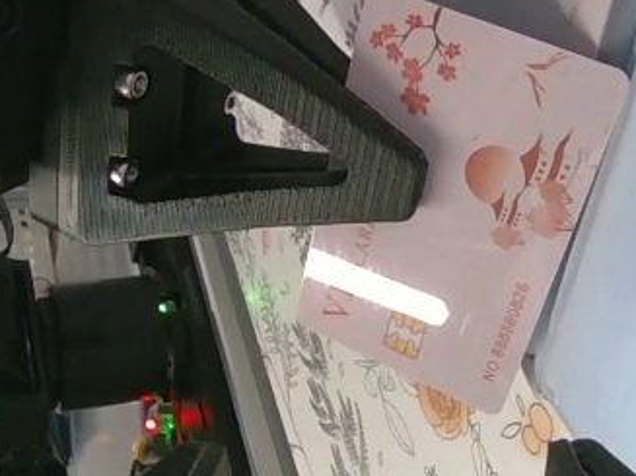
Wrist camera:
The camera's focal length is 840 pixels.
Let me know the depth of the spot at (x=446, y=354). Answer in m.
0.187 m.
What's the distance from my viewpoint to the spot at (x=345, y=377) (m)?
0.286 m.
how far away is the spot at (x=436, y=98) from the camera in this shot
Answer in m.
0.164 m.
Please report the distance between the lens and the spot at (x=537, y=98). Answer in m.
0.154 m.
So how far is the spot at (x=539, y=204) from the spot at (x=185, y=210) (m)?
0.076 m.
